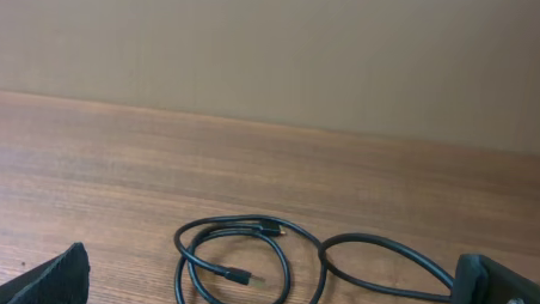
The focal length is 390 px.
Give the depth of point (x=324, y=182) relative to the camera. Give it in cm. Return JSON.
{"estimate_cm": 48.9}

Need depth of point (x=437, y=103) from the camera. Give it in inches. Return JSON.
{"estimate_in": 23.2}

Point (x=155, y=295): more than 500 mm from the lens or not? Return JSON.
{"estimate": false}

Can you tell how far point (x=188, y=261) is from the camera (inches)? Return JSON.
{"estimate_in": 14.0}

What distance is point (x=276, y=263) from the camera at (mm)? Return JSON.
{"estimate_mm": 361}

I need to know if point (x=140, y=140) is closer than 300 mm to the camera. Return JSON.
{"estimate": false}

